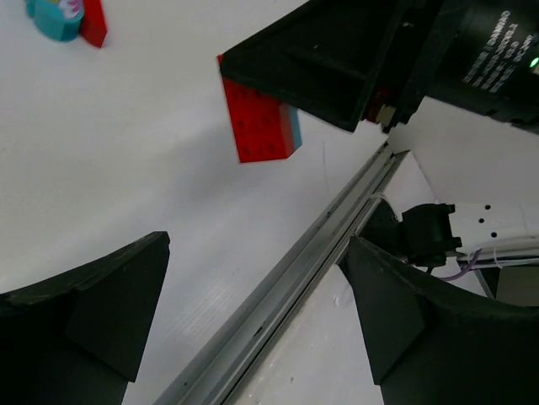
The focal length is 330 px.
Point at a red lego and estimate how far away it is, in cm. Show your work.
Pixel: (93, 29)
Edges: (81, 21), (106, 25)
Apparent size = √((106 − 81)² + (25 − 21)²) = 25 px
True size ≈ 2.5 cm
Depth = focal length × true size / apparent size = 330 × 2.5 / 25 = 33.0 cm
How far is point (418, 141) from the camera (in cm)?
73.5
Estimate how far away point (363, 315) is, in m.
0.123
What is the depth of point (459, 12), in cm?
13.0
